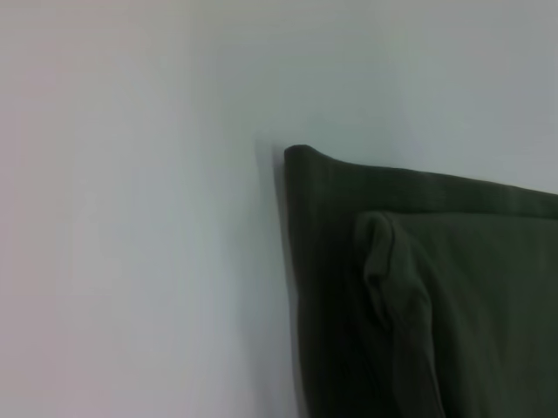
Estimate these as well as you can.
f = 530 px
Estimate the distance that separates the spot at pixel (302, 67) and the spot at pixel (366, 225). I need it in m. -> 0.086 m
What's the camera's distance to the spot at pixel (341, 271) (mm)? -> 220 mm
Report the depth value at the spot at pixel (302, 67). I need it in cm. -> 25.5 cm
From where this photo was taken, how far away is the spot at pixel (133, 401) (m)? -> 0.172 m
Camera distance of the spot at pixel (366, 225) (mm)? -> 220 mm
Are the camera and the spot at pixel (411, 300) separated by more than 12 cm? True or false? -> true
